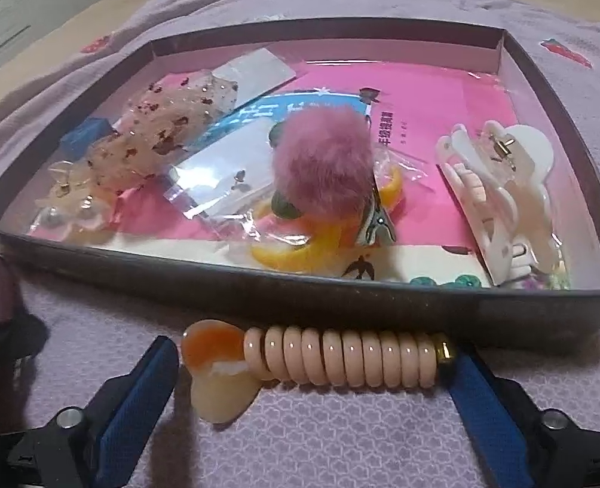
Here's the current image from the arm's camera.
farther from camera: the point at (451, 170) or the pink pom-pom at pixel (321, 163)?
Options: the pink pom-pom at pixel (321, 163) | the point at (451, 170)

the point at (451, 170)

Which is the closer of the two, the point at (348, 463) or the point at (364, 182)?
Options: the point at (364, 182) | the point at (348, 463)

the point at (348, 463)

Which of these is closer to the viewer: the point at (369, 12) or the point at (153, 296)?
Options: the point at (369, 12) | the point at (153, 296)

the point at (153, 296)

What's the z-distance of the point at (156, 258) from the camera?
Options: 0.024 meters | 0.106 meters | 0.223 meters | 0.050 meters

0.106 meters

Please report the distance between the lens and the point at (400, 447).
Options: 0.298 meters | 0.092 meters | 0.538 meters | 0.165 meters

0.092 meters

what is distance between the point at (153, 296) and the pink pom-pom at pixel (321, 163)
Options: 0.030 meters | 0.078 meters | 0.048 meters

0.078 meters

